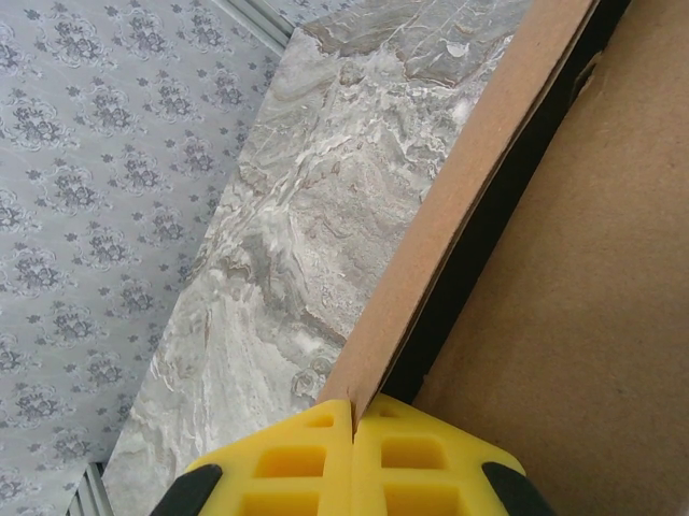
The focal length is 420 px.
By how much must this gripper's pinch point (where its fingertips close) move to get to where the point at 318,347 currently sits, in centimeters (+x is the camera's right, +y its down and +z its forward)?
(-2.5, 4.2, 27.1)

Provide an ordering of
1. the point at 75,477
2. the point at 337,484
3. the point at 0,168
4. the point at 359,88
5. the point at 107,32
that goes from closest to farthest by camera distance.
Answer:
the point at 337,484 < the point at 359,88 < the point at 0,168 < the point at 107,32 < the point at 75,477

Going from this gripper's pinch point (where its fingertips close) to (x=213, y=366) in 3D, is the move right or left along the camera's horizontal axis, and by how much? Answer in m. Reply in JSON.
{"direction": "left", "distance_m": 0.150}

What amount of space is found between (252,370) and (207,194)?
346 millimetres

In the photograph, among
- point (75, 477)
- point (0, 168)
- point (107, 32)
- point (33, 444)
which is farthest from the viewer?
point (75, 477)

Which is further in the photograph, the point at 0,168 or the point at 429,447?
the point at 0,168

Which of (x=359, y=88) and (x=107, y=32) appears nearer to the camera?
(x=359, y=88)

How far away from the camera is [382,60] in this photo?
440mm

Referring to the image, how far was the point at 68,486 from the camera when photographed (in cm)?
61.3

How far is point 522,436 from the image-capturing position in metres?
0.109

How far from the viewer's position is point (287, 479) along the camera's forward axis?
0.060 m

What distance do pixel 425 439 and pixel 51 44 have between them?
0.638 metres

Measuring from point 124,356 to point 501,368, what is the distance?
0.646 meters

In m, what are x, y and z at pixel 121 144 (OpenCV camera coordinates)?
(-0.308, -0.156, 0.571)

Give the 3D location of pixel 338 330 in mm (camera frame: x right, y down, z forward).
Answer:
(-6, 61, 354)

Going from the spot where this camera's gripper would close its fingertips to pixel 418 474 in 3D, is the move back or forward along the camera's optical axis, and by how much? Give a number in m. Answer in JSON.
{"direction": "back", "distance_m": 0.033}

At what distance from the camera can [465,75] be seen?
1.146 feet

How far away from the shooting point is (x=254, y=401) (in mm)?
399

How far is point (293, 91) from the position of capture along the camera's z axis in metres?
0.560

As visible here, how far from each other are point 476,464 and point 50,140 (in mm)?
627

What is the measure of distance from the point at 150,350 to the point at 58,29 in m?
0.449

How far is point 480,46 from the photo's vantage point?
1.145 ft

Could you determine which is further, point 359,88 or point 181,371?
point 181,371

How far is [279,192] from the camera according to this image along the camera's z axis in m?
0.496

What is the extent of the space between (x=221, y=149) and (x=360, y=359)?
63.5 cm

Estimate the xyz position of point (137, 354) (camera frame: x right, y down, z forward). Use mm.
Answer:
(-319, 147, 639)

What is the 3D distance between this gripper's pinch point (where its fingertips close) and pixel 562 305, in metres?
0.063
